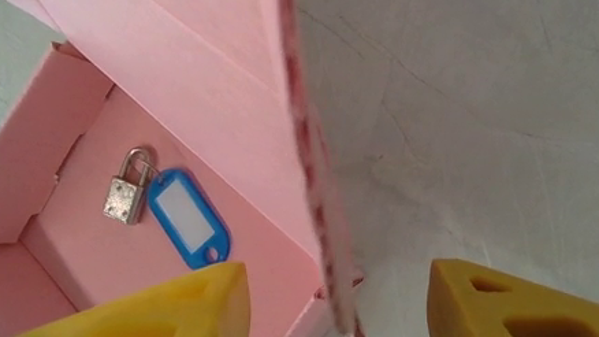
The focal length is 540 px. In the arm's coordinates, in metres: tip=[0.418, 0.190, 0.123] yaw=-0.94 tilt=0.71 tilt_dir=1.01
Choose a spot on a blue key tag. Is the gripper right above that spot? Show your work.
Blue key tag: at (188, 219)
Spot straight below the gripper: (429, 241)
Error right in the picture ≈ -0.101 m
Error up in the picture ≈ 0.007 m
Picture right, in the arm's axes = (cos(yaw), sin(yaw)) = (cos(-0.94), sin(-0.94)) = (0.590, -0.808)
Picture up, in the arm's axes = (-sin(yaw), cos(yaw)) = (0.808, 0.590)
Move = error right × picture right + error up × picture up = -0.101 × (0.590, -0.808) + 0.007 × (0.808, 0.590) = (-0.054, 0.086) m
New position = tip + move = (0.418, 0.190) + (-0.054, 0.086) = (0.364, 0.276) m
Length of the move = √((-0.054)² + 0.086²) = 0.102 m
Lined up (within 0.02 m)? 0.102 ≥ 0.02, so no
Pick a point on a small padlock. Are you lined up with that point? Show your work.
Small padlock: at (126, 186)
Spot straight below the gripper: (429, 241)
Error right in the picture ≈ -0.131 m
Error up in the picture ≈ 0.022 m
Picture right, in the arm's axes = (cos(yaw), sin(yaw)) = (cos(-0.94), sin(-0.94)) = (0.590, -0.808)
Picture up, in the arm's axes = (-sin(yaw), cos(yaw)) = (0.808, 0.590)
Move = error right × picture right + error up × picture up = -0.131 × (0.590, -0.808) + 0.022 × (0.808, 0.590) = (-0.060, 0.119) m
New position = tip + move = (0.418, 0.190) + (-0.060, 0.119) = (0.358, 0.309) m
Length of the move = √((-0.060)² + 0.119²) = 0.133 m
Lined up (within 0.02 m)? 0.133 ≥ 0.02, so no
